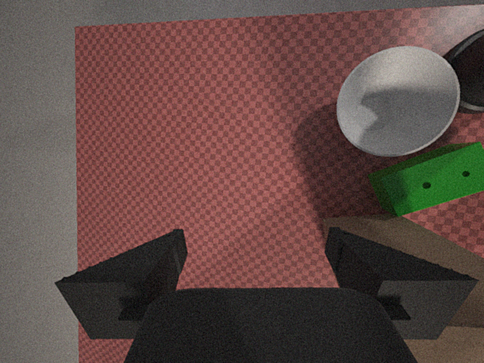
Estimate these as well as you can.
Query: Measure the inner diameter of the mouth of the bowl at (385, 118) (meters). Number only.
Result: 0.108
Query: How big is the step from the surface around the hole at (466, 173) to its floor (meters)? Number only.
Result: 0.005
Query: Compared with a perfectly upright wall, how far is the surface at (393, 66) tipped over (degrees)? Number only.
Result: 31
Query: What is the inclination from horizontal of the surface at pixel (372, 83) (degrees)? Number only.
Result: 57
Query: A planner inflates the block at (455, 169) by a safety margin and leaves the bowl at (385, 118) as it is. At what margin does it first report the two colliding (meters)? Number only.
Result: 0.022
